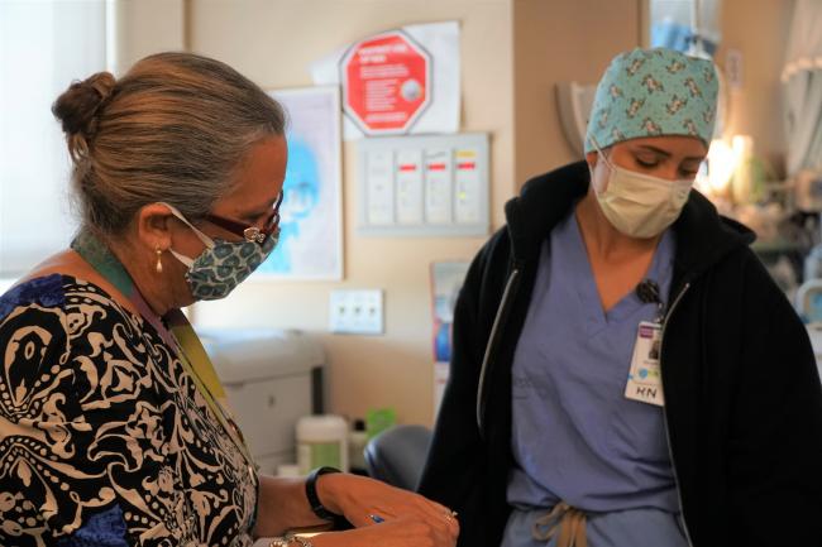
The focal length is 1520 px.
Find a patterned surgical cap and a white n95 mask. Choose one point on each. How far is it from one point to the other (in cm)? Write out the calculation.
Patterned surgical cap: at (653, 97), depth ≈ 219.7 cm
White n95 mask: at (640, 201), depth ≈ 220.0 cm
Difference in the image plane ≈ 15.1 cm
Depth difference = 220.0 - 219.7 = 0.3 cm
Straight-line distance = √(difference in the image plane² + depth difference²) = √(15.1² + 0.3²) = 15.1 cm
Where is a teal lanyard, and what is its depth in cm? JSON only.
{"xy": [170, 335], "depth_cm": 183.8}
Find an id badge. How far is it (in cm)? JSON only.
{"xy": [646, 366], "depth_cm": 214.5}
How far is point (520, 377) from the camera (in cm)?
224.5
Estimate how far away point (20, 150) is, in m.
2.97
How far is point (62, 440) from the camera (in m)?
1.56
